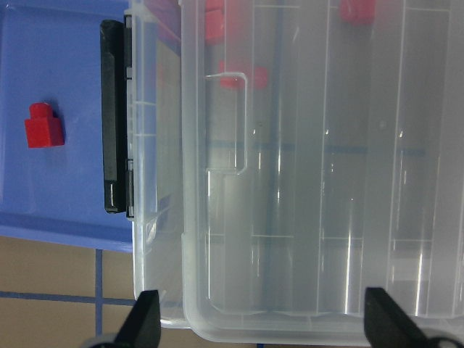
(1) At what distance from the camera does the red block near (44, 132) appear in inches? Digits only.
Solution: 16.8
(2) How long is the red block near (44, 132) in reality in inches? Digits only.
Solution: 2.3
